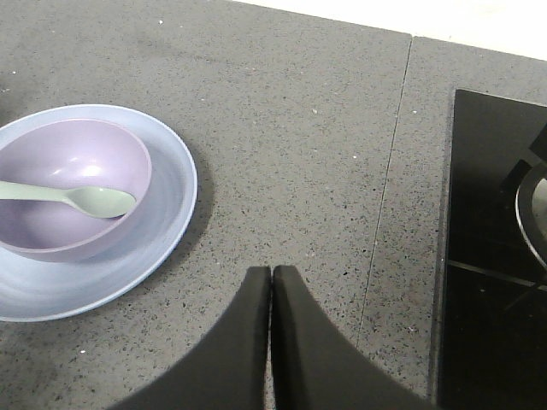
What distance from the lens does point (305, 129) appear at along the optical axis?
455 millimetres

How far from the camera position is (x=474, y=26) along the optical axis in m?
0.56

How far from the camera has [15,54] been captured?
21.30 inches

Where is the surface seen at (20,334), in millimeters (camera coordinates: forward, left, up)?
(311, 186, -106)

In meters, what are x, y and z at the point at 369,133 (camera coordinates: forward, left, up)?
(0.451, -0.100, 0.060)

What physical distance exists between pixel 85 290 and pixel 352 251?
0.21 meters

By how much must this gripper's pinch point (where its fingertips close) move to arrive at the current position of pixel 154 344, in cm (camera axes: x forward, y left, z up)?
(18.6, 8.7, -8.2)

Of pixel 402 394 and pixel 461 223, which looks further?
pixel 461 223

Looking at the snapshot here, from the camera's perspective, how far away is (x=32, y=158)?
0.37 meters

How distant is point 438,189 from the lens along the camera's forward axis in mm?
404

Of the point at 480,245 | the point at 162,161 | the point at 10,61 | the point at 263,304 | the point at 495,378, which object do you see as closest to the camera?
the point at 263,304

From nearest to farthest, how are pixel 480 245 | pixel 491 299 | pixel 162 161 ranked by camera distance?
pixel 491 299 → pixel 480 245 → pixel 162 161

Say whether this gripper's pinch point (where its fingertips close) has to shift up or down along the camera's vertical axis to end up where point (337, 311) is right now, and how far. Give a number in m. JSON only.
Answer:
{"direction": "down", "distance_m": 0.063}

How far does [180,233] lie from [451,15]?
1.526ft

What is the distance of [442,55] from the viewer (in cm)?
54.4

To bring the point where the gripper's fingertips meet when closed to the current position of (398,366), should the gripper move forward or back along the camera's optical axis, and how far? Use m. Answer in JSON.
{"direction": "forward", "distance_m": 0.177}

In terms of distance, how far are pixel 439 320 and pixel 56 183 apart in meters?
0.34

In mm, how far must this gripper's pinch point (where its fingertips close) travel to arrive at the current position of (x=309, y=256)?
237

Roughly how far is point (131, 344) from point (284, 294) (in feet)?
0.82

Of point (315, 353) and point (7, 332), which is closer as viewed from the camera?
point (315, 353)

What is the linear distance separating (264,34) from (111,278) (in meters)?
0.39

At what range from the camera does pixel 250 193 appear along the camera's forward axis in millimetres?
397

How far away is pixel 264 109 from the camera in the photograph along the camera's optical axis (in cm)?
47.5

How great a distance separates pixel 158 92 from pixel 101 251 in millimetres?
234

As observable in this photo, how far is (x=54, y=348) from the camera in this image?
1.000 feet

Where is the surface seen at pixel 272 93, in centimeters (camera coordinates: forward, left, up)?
(49.4, 0.4, 11.2)

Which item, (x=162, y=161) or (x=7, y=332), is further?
(x=162, y=161)
